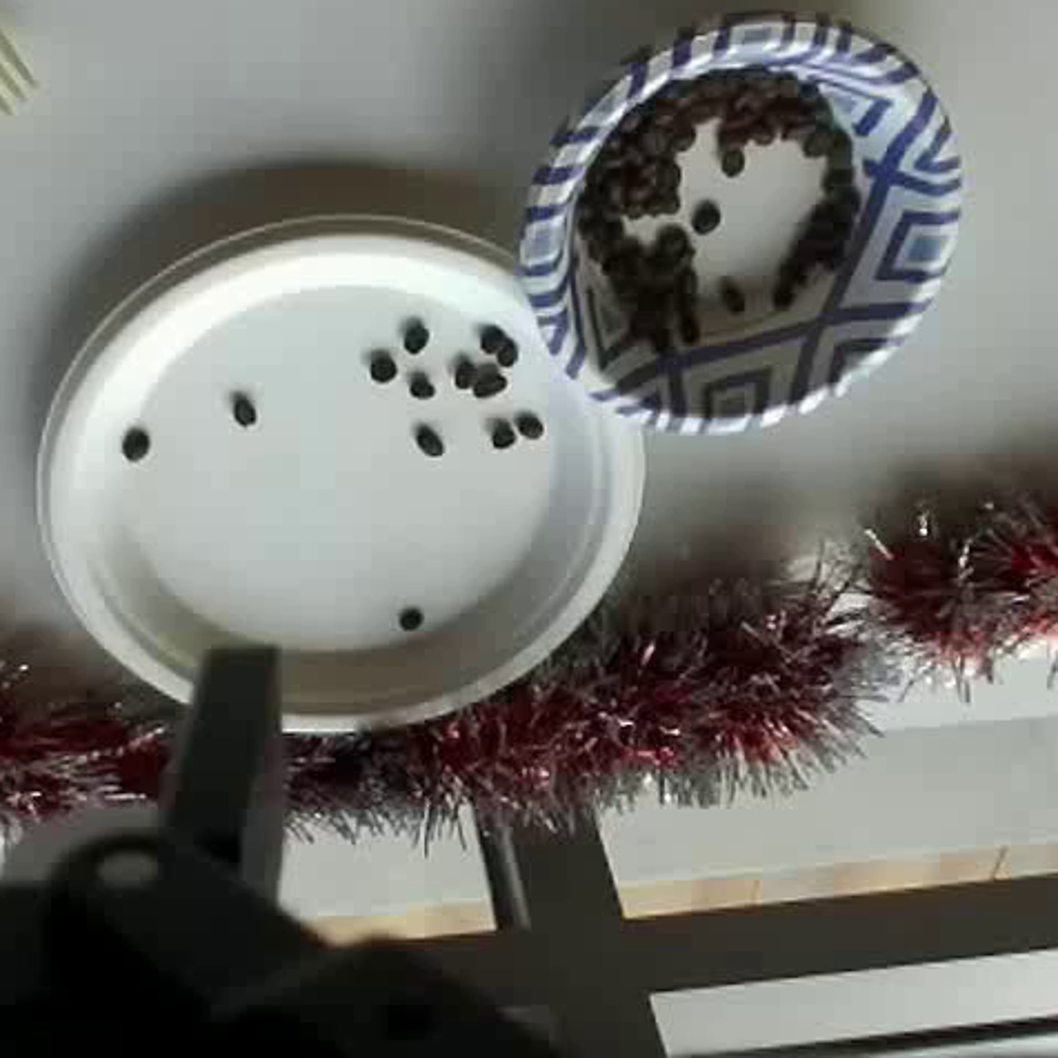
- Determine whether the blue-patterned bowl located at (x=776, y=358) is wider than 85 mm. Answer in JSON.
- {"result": true}
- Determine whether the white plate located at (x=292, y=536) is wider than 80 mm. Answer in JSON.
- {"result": true}
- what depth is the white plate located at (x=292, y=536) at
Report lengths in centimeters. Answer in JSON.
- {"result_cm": 63.1}
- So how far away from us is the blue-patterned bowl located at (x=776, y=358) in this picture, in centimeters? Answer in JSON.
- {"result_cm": 58.6}
